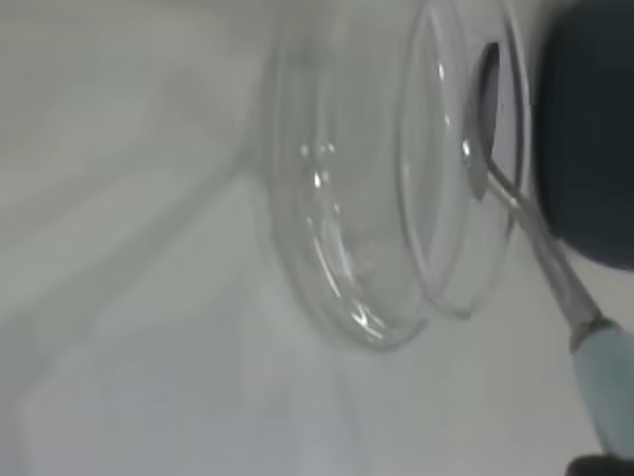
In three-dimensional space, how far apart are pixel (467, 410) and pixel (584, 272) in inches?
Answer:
4.6 in.
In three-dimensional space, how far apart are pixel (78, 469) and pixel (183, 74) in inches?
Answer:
2.8 in.
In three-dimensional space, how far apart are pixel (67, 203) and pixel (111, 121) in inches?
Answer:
0.7 in.
